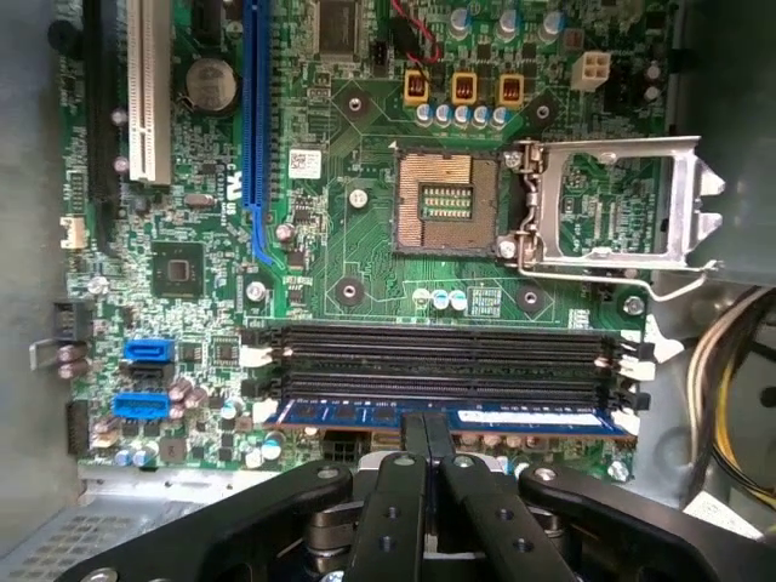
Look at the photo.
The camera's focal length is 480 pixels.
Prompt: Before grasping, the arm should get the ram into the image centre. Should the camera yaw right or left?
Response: Right.

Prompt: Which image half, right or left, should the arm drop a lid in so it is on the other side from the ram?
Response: Left.

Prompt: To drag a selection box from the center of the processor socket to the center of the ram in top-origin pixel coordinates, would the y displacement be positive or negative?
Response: Positive.

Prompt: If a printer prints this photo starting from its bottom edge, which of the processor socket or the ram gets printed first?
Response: The ram.

